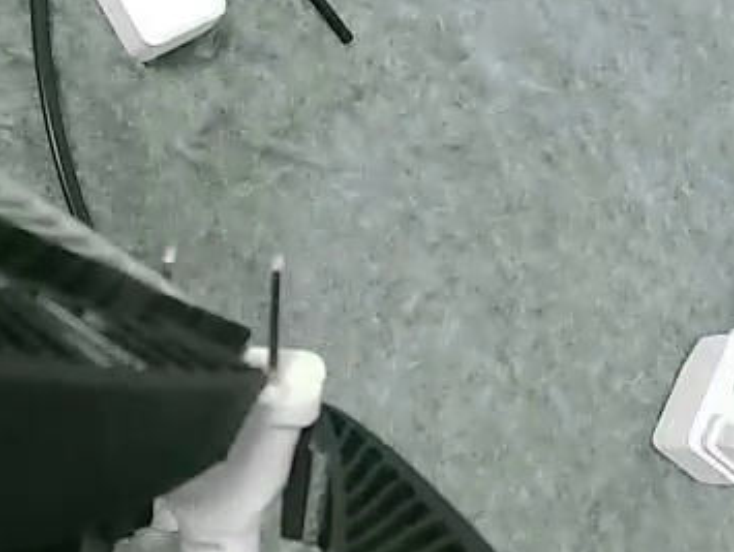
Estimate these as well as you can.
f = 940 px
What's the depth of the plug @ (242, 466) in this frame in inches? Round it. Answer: 5 in.
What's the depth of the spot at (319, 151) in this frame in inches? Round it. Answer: 13 in.
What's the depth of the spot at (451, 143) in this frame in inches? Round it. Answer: 13 in.
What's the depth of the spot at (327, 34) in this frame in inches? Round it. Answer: 13 in.
